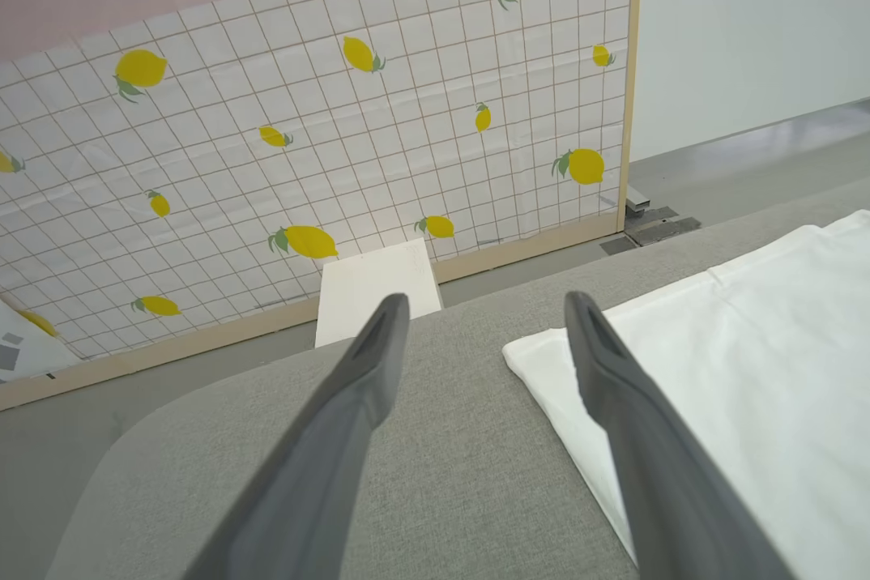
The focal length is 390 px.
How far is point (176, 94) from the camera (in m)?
0.575
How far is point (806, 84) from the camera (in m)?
1.010
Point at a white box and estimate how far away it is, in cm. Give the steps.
Location: (374, 283)
Endpoints: (319, 306), (432, 272)
Size in the image = √((432 − 319)² + (306 − 272)²) = 118 px
Actual size ≈ 21.5 cm
Depth = focal length × actual size ÷ size in the image = 390 × 21.5 ÷ 118 = 71.1 cm
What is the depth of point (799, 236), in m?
0.330
